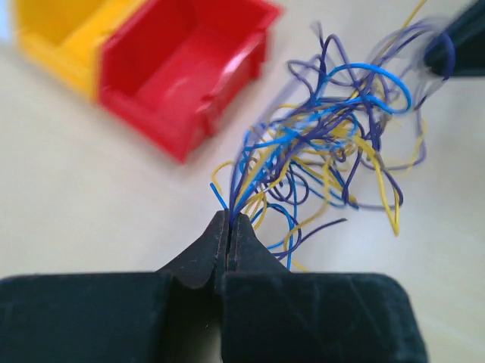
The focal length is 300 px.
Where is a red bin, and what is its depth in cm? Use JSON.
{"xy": [180, 58], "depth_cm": 36.0}
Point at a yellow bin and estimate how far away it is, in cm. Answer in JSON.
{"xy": [61, 33], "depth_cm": 36.0}
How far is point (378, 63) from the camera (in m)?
0.353
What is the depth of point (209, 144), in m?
0.337
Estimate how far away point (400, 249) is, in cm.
30.5
